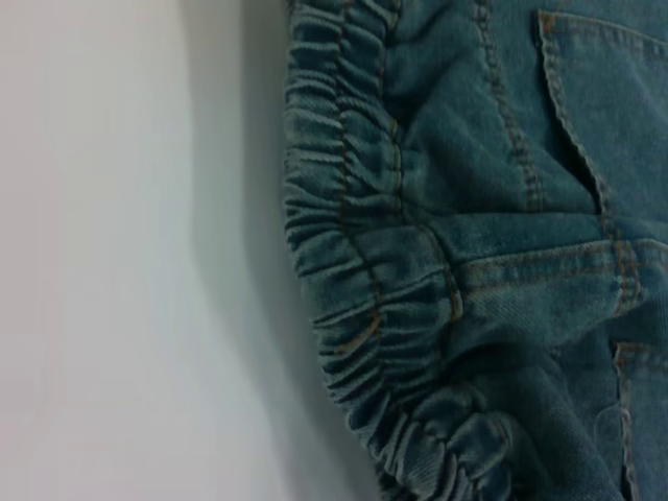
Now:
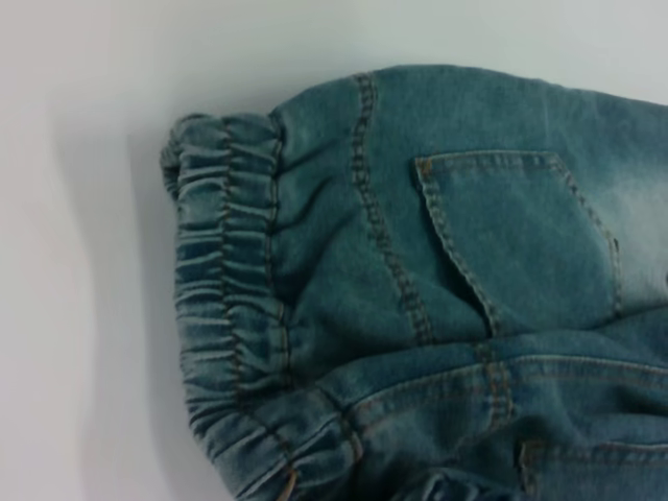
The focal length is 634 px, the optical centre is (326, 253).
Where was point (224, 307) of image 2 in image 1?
[337, 109]
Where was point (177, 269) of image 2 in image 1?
[293, 52]
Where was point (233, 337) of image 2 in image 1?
[343, 143]
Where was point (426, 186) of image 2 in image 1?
[546, 43]
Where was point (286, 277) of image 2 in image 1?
[398, 97]
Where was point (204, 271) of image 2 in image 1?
[319, 62]
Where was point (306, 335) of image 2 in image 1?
[419, 160]
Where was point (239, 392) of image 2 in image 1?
[344, 206]
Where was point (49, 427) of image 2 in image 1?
[136, 200]
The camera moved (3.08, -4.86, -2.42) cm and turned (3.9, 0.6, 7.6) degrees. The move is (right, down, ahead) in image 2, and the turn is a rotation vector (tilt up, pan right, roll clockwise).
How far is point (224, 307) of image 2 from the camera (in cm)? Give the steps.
In image 1: (337, 109)
Lens distortion: small
With the camera's turn undone = (337, 109) rotated by (-3.9, -0.6, -7.6) degrees = (314, 154)
Parallax in y = 154 - 307 = -153 px
Pixels from centre = 154 - 253 = -99 px
Depth = (focal length · move down - pixels from centre · move ahead) / parallax = (634 · (-4.86) - (-99) · (-2.42)) / (-153) = (-3081.24 - 239.58) / (-153) = -3320.82 / (-153) = 21.7 cm
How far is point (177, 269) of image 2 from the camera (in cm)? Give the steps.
In image 1: (293, 52)
Lens distortion: small
With the camera's turn undone = (293, 52) rotated by (-3.9, -0.6, -7.6) degrees = (264, 105)
Parallax in y = 105 - 269 = -164 px
Pixels from centre = 105 - 253 = -148 px
Depth = (focal length · move down - pixels from centre · move ahead) / parallax = (634 · (-4.86) - (-148) · (-2.42)) / (-164) = (-3081.24 - 358.16) / (-164) = -3439.4 / (-164) = 21.0 cm
